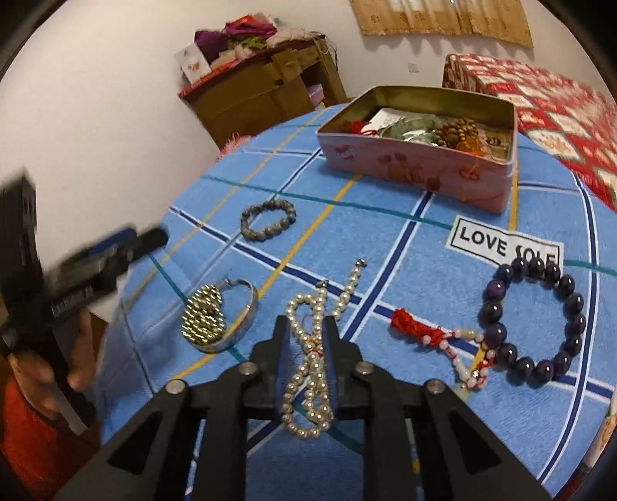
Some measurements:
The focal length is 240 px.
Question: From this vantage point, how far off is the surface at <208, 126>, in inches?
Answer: 47.9

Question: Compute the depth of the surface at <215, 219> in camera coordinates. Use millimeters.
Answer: 278

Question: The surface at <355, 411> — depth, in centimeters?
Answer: 6.4

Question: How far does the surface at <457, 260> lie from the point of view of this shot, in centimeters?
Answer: 13.3

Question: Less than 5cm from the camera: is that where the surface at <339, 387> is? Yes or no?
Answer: No.

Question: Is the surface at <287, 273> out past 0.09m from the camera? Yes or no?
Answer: Yes.

